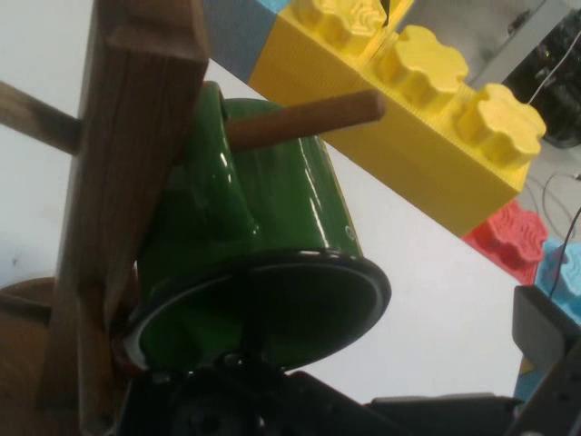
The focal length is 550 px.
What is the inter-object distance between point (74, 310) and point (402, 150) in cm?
73.5

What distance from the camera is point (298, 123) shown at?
152mm

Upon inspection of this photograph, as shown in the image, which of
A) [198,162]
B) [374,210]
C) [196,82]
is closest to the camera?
[196,82]

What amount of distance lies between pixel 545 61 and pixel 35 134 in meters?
1.989

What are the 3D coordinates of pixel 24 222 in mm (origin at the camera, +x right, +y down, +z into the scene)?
(-194, 4, 403)

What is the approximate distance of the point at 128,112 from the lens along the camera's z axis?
12.5cm

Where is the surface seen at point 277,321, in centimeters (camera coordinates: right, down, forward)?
(-0.5, 4.0, 21.3)

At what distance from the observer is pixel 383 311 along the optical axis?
0.196m

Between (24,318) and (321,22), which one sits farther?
(321,22)

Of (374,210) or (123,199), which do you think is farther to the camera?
(374,210)

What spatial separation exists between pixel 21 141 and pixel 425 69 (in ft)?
1.941

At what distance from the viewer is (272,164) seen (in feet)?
0.573

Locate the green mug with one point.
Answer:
(273, 228)

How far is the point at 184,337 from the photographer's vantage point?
0.662 feet

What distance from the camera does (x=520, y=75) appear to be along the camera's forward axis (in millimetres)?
1909

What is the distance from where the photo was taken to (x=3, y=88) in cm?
13.0

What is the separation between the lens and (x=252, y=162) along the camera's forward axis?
172 mm

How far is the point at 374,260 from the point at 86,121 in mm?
409
